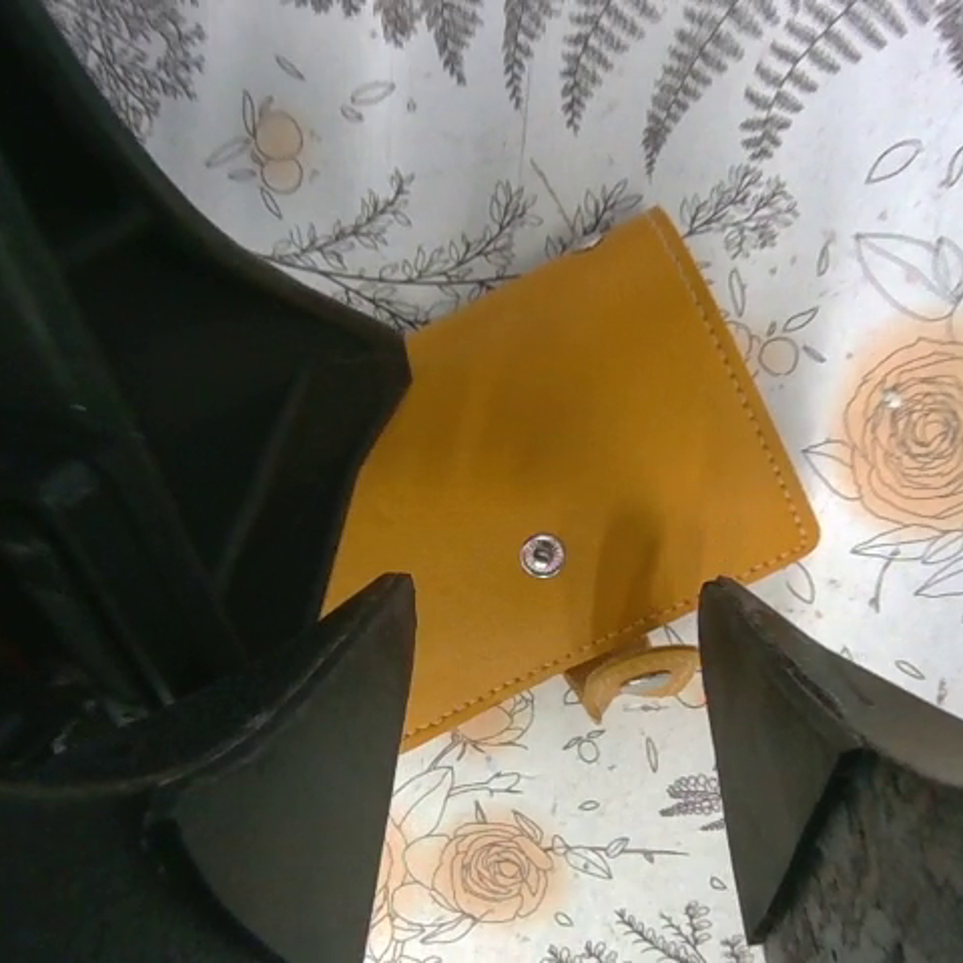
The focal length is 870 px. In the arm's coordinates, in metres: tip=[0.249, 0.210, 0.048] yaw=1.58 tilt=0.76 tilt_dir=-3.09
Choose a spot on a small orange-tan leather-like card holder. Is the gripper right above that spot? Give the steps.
Small orange-tan leather-like card holder: pixel (578, 432)
Spot straight below the gripper: (561, 567)
Gap right in the image ≈ 0.003 m
Gap up in the image ≈ 0.027 m
Image right, in the arm's axes = (cos(yaw), sin(yaw)) = (cos(1.58), sin(1.58)) = (-0.009, 1.000)
Image up, in the arm's axes = (-sin(yaw), cos(yaw)) = (-1.000, -0.009)
Move = gap right × image right + gap up × image up = 0.003 × (-0.009, 1.000) + 0.027 × (-1.000, -0.009) = (-0.027, 0.003) m
Target = tip + move = (0.249, 0.210) + (-0.027, 0.003) = (0.222, 0.213) m
Length of the move = √((-0.027)² + 0.003²) = 0.027 m
Lined up (within 0.02 m)? 0.027 ≥ 0.02, so no
